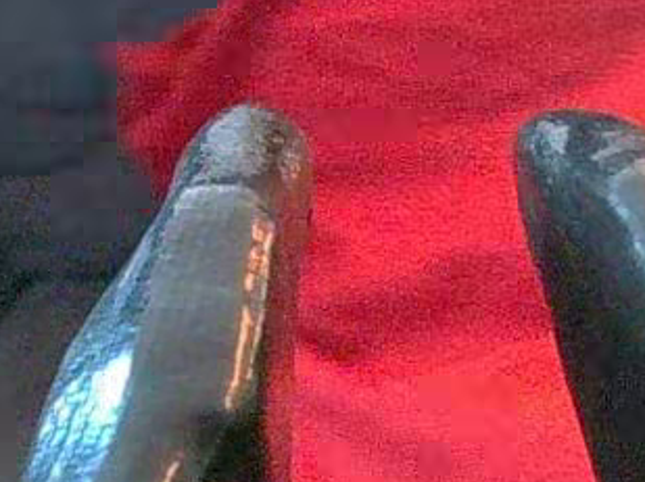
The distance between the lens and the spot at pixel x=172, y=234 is 7 centimeters.
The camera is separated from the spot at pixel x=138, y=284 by 7 centimeters.
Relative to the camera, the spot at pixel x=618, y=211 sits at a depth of 7 centimeters.
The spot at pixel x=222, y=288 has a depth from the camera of 6 centimeters.
